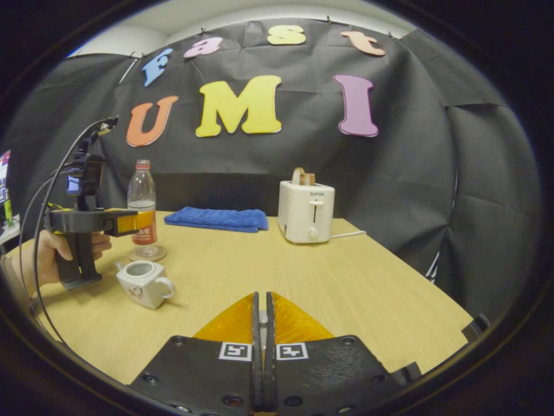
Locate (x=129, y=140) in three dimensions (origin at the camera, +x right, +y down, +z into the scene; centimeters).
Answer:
(-75.5, -41.2, 66.9)

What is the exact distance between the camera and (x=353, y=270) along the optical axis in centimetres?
34.6

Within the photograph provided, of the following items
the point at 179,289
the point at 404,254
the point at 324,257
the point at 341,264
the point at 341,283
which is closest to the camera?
the point at 179,289

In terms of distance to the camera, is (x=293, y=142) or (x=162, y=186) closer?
(x=293, y=142)

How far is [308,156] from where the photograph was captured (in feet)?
2.127

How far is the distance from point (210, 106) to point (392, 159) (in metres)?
0.784

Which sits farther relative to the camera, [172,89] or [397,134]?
[172,89]

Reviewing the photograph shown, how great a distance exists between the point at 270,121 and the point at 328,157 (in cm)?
26.7

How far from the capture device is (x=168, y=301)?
0.680 ft

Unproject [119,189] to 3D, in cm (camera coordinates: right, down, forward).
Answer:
(-83.3, -12.2, 71.3)

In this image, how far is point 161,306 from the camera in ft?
0.629

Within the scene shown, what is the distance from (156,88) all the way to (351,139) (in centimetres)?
104.9

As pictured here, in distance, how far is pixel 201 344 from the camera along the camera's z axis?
0.060 metres

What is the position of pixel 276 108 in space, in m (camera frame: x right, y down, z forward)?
(0.004, -0.437, 0.620)

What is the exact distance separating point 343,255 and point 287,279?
0.599 feet

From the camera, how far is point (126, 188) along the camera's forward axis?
2.328 feet

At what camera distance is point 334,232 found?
58.3cm

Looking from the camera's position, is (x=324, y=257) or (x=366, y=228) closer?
(x=324, y=257)

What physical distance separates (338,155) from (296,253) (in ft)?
1.427

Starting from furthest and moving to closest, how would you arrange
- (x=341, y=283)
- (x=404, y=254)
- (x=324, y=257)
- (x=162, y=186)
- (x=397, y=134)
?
(x=162, y=186), (x=404, y=254), (x=397, y=134), (x=324, y=257), (x=341, y=283)

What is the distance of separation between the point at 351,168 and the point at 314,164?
14.3 centimetres

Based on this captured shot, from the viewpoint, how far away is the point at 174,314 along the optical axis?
7.26 inches

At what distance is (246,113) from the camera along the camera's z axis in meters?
0.641
